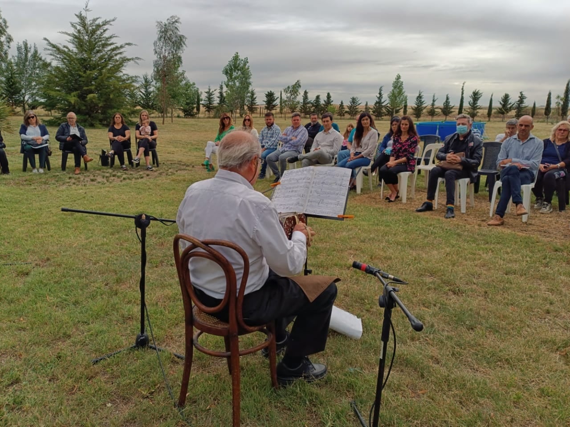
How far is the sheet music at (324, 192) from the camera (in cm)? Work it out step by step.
Edges: (332, 165), (332, 219)
True size across the view ≈ 34.1 cm
Apparent size = 219 - 165 = 54 px
Focal length ≈ 410 px
Distance = focal length · true size / apparent size = 410 · 34.1 / 54 = 258.9 cm
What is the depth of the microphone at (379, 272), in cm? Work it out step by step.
Edges: (352, 263), (407, 284)
True size across the view ≈ 24.4 cm
Apparent size = √((407 - 352)² + (284 - 263)²) = 59 px
Distance = focal length · true size / apparent size = 410 · 24.4 / 59 = 169.6 cm
